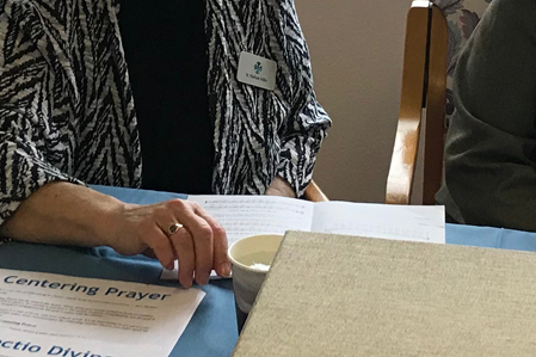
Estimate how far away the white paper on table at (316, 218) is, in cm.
145.1
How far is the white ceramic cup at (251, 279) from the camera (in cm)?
120.1
